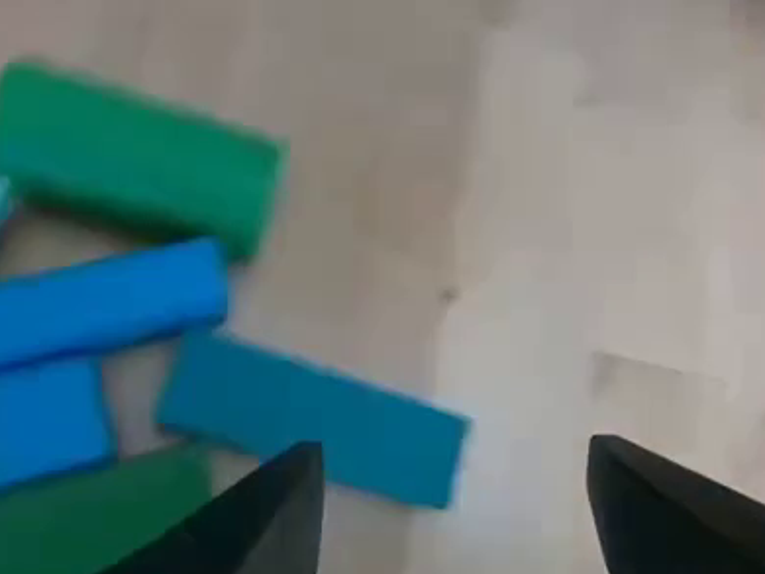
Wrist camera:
Which of the two gets the larger horizontal pixel coordinate, the blue bar block at (255,400) or the green block at (6,547)?
the blue bar block
If the arm reached for the image centre instead of the blue bar block at (255,400), which way would it need to shift to reach the blue bar block at (255,400), left or right?
left
Quick one, camera's view: which side of the green block at (6,547) is closer to the gripper, left or right?
right
